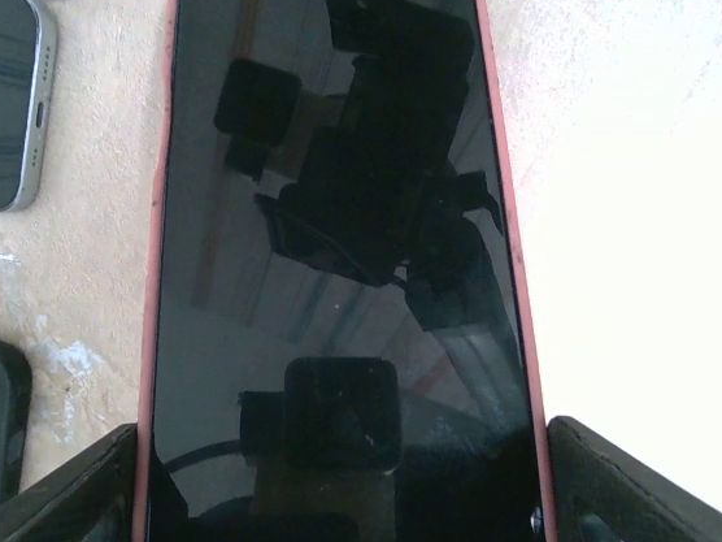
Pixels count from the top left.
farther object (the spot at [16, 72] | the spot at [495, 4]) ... spot at [16, 72]
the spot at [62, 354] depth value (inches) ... 6.9
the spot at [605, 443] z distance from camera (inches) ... 3.2
